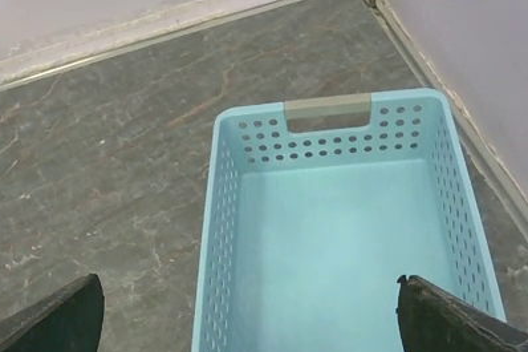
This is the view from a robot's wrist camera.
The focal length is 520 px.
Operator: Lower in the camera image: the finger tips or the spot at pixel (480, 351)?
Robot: The spot at pixel (480, 351)
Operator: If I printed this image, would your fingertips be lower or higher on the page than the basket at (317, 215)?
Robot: Lower
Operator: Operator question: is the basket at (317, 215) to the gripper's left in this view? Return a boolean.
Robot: False
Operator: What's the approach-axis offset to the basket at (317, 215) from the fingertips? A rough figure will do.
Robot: 24 centimeters
